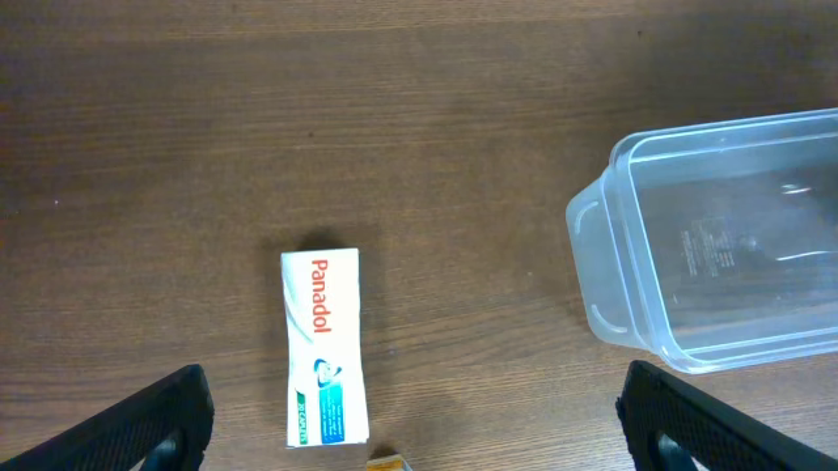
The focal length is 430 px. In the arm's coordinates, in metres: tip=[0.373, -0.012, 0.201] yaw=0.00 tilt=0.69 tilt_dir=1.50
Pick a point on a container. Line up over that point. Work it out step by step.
Container: pixel (702, 221)
Going straight down, the gripper lands at: (398, 351)
Offset right in the image ≈ 0.240 m
Offset up in the image ≈ 0.102 m
Image right, in the arm's axes = (cos(yaw), sin(yaw)) = (cos(0.00), sin(0.00)) = (1.000, 0.000)
Image up, in the arm's axes = (-sin(yaw), cos(yaw)) = (0.000, 1.000)
Move = offset right · image right + offset up · image up = 0.240 · (1.000, 0.000) + 0.102 · (0.000, 1.000) = (0.240, 0.102) m
Goal = tip + move = (0.373, -0.012) + (0.240, 0.102) = (0.613, 0.090) m
Length of the move = √(0.240² + 0.102²) = 0.261 m
Lined up before moving (within 0.02 m)? 0.261 ≥ 0.02, so no
